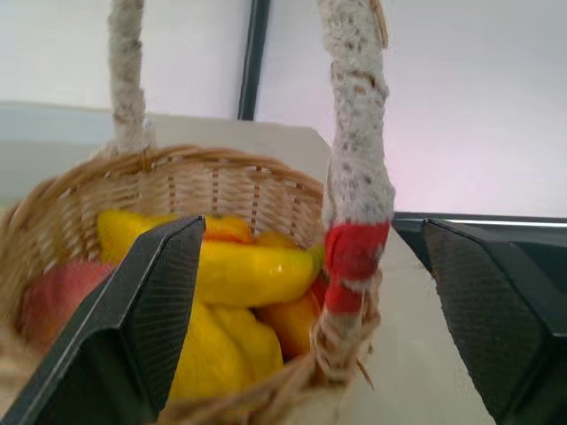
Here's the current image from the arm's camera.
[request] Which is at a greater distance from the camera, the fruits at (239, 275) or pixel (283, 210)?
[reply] Pixel (283, 210).
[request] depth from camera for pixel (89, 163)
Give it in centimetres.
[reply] About 22.8 centimetres.
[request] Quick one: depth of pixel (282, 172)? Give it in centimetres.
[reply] About 27.5 centimetres.
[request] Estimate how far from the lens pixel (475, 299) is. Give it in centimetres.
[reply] About 7.5 centimetres.
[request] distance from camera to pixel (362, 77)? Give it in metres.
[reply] About 0.107 metres.
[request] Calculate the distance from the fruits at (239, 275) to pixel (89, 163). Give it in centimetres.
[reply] About 12.4 centimetres.
